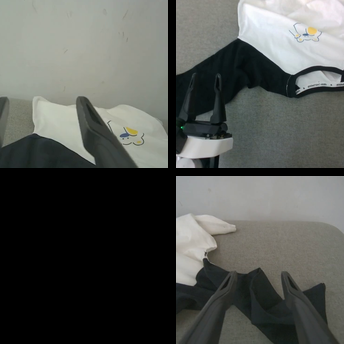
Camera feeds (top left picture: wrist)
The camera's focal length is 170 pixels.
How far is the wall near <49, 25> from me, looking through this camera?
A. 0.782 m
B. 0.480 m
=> B.
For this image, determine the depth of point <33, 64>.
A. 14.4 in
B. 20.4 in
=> B.
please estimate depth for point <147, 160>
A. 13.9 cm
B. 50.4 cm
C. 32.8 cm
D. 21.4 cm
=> C.
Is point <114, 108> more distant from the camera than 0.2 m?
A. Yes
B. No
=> A.
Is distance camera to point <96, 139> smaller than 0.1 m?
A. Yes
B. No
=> A.
